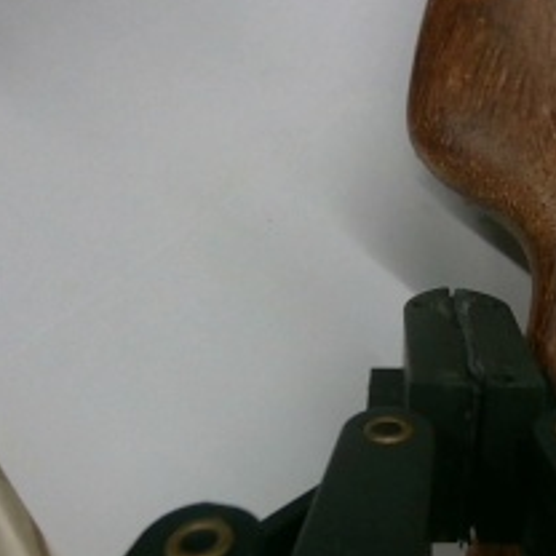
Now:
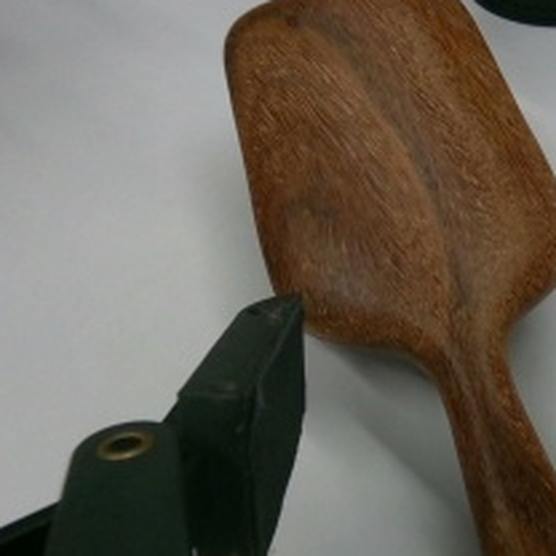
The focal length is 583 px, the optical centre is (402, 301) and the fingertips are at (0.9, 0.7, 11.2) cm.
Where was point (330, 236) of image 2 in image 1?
[494, 58]
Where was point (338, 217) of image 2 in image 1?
[514, 39]
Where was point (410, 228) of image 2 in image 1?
out of view
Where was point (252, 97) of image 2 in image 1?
out of view
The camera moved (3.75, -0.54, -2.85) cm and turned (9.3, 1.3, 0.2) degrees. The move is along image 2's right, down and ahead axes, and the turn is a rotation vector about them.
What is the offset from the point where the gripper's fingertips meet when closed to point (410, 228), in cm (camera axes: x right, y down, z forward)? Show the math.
Same point in image 1: out of view, so can't triangulate
Depth by eye ≈ 14.1 cm
Right of the camera = (x - centre x) · depth / focal length = (410 - 402) · 14.1 / 583 = 0.2 cm
Down from the camera = (y - centre y) · depth / focal length = (228 - 301) · 14.1 / 583 = -1.8 cm
From the fingertips = (right, down, depth) - fingertips = (0.2, -1.8, 14.1) - (0.9, 0.7, 11.2) = (-0.7, -2.5, 2.9) cm
Between the fingers? no
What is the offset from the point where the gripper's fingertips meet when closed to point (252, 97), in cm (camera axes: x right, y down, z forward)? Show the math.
Same point in image 1: out of view, so can't triangulate
Depth by eye ≈ 16.5 cm
Right of the camera = (x - centre x) · depth / focal length = (252 - 402) · 16.5 / 583 = -4.2 cm
Down from the camera = (y - centre y) · depth / focal length = (97 - 301) · 16.5 / 583 = -5.8 cm
From the fingertips = (right, down, depth) - fingertips = (-4.2, -5.8, 16.5) - (0.9, 0.7, 11.2) = (-5.1, -6.5, 5.3) cm
Between the fingers? no
